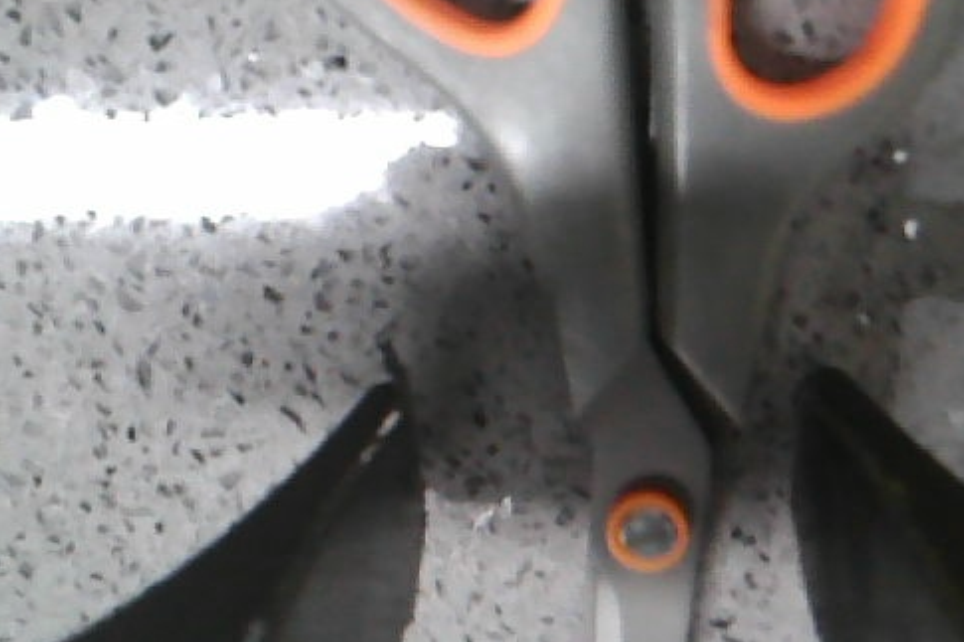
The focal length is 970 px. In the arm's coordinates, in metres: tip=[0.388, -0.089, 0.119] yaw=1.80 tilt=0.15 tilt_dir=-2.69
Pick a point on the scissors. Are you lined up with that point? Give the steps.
Scissors: pixel (658, 209)
Where the gripper would land: (612, 429)
Gap right in the picture ~ 0.007 m
Gap up in the picture ~ 0.029 m
Picture right, in the arm's axes = (cos(yaw), sin(yaw)) = (cos(1.80), sin(1.80)) = (-0.227, 0.974)
Picture up, in the arm's axes = (-sin(yaw), cos(yaw)) = (-0.974, -0.227)
Move = gap right * picture right + gap up * picture up = 0.007 * (-0.227, 0.974) + 0.029 * (-0.974, -0.227) = (-0.030, 0.000) m
Goal = tip + move = (0.388, -0.089) + (-0.030, 0.000) = (0.358, -0.089) m
Length of the move = sqrt((-0.030)**2 + 0.000**2) = 0.030 m
Lined up (within 0.02 m)? 0.030 >= 0.02, so no
